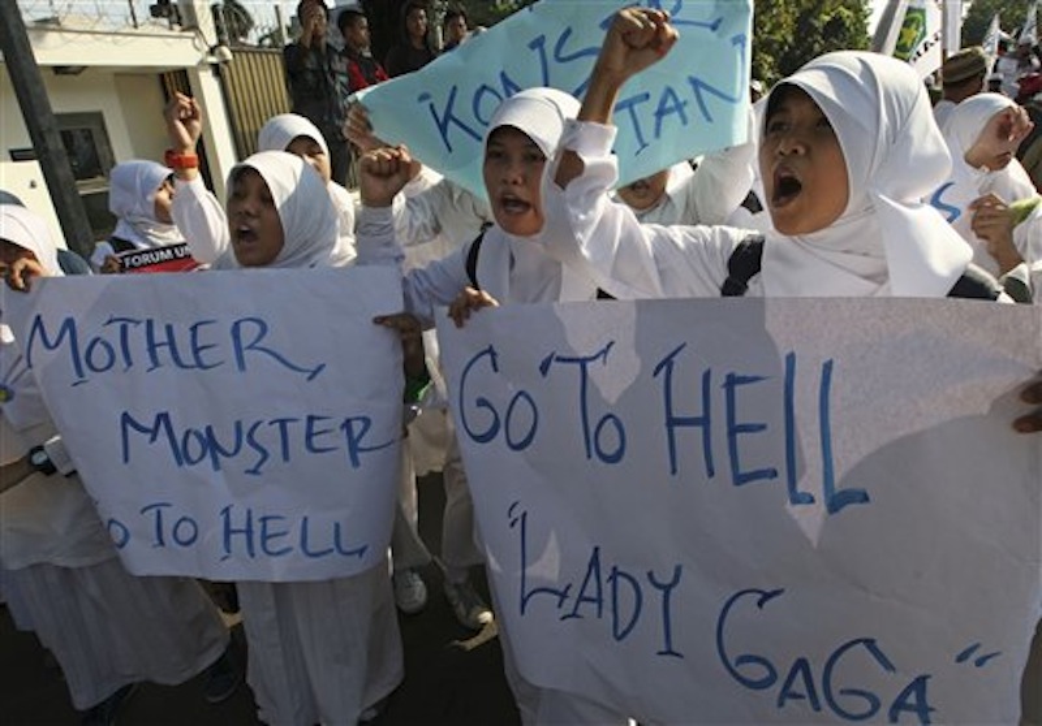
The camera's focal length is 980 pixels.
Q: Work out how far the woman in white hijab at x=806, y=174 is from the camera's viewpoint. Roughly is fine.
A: 1.3 m
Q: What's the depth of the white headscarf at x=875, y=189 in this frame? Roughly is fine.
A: 1.3 m
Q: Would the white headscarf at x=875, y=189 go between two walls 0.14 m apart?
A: no
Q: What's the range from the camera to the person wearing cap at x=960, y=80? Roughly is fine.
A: 2.9 m
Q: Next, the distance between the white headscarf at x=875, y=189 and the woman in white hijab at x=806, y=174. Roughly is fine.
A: 0.1 m
